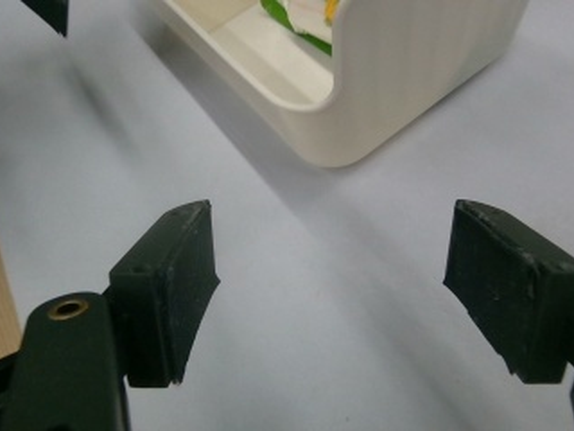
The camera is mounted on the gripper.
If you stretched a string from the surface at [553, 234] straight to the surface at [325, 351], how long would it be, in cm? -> About 9.8 cm.
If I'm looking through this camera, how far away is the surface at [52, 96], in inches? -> I'd estimate 11.4 in.
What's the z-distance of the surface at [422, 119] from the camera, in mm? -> Maybe 188 mm.
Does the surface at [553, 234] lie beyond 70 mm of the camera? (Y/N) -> Y
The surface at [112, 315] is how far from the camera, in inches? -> Roughly 2.8 in.
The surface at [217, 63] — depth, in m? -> I'd estimate 0.211 m.
